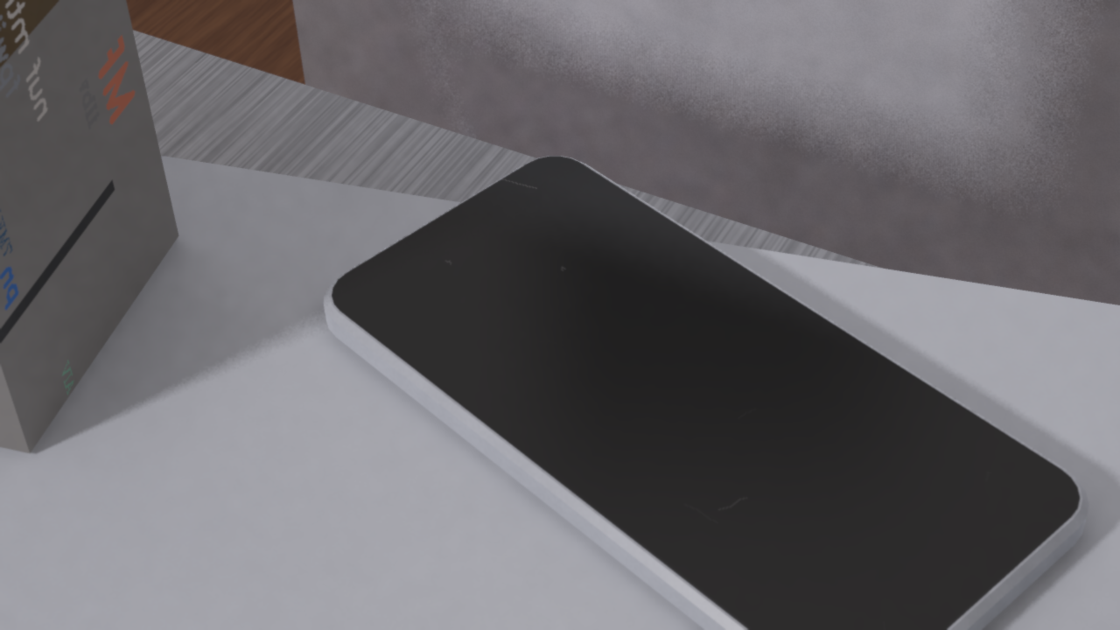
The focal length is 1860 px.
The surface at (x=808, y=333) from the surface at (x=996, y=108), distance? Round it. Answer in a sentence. From the surface at (x=808, y=333) to the surface at (x=996, y=108) it is 16 inches.
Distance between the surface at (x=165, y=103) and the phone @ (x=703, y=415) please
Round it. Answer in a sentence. The distance separating the surface at (x=165, y=103) and the phone @ (x=703, y=415) is roughly 7 inches.
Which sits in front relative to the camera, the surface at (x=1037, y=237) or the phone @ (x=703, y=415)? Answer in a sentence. In the comparison between the surface at (x=1037, y=237) and the phone @ (x=703, y=415), the closer to the camera is the phone @ (x=703, y=415).
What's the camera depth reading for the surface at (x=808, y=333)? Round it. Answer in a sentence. Along the camera's viewing axis, the surface at (x=808, y=333) is 16 inches out.
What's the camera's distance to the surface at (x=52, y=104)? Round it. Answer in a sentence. The camera is separated from the surface at (x=52, y=104) by 15 inches.
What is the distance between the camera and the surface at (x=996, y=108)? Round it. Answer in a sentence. Looking through the camera, the surface at (x=996, y=108) is about 30 inches away.
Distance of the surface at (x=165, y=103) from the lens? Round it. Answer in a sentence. Looking through the camera, the surface at (x=165, y=103) is about 19 inches away.
